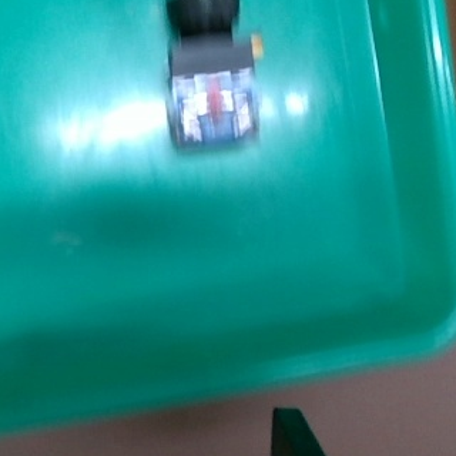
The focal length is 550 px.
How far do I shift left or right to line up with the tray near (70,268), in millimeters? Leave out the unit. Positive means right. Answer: -26
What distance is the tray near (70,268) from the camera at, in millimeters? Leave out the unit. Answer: 253
